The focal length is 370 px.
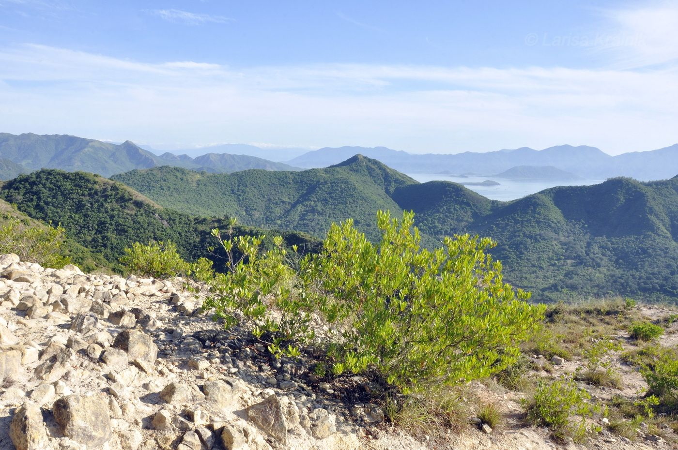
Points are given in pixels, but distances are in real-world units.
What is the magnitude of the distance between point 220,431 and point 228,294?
1.74 meters

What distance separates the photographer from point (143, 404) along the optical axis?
10.9 ft

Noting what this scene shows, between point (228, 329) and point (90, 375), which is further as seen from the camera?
point (228, 329)

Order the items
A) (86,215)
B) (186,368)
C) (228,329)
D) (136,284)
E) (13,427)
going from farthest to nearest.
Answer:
(86,215)
(136,284)
(228,329)
(186,368)
(13,427)

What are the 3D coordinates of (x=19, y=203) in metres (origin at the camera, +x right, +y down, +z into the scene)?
(-38.51, -2.59, 44.22)

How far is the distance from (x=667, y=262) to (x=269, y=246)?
54060 millimetres

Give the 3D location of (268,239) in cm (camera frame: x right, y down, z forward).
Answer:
(-803, 162, 4156)

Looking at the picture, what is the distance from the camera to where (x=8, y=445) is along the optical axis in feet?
8.46

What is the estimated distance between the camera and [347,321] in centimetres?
516

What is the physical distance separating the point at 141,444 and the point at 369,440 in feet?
7.20

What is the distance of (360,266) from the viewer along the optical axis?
4320mm

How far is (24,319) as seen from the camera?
4328 millimetres

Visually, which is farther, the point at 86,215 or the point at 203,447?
the point at 86,215

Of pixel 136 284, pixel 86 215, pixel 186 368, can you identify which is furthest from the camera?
pixel 86 215

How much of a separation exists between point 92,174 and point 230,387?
207 ft

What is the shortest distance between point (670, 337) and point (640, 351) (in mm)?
2686

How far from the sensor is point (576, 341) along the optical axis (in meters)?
9.73

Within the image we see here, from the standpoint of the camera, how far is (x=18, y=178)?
5156cm

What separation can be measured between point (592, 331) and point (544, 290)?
43.0 metres

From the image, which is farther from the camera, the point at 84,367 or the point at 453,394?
the point at 453,394

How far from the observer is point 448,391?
4625 mm

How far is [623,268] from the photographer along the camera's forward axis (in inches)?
2098

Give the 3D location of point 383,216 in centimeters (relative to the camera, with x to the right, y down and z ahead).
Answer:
(59, -11, 484)
